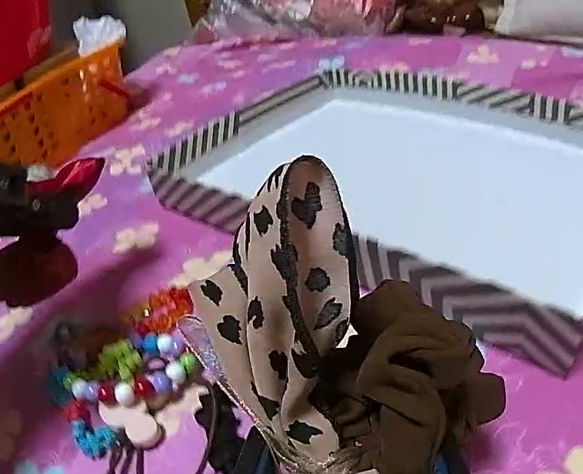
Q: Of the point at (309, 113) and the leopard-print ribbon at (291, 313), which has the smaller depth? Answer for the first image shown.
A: leopard-print ribbon at (291, 313)
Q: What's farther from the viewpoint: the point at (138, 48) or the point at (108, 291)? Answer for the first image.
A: point at (138, 48)
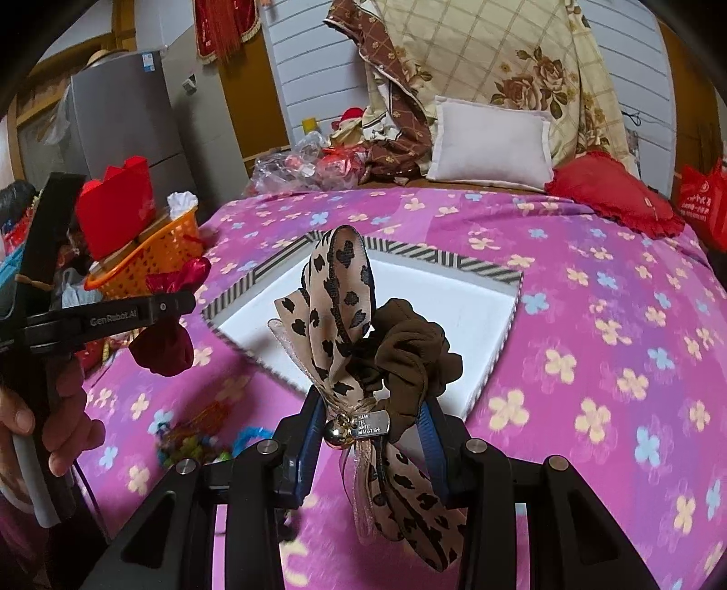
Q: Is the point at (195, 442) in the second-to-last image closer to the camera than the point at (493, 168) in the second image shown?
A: yes
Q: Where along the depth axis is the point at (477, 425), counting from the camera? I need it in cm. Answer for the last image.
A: 19.9
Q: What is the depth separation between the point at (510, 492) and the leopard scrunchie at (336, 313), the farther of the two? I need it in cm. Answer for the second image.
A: 5.8
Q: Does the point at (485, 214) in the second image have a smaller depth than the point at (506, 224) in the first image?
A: no
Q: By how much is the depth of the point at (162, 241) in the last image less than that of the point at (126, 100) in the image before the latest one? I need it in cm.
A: 19.1
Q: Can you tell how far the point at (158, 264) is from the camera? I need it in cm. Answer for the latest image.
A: 47.9
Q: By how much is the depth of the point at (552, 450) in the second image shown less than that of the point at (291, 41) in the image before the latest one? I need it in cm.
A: 70.2
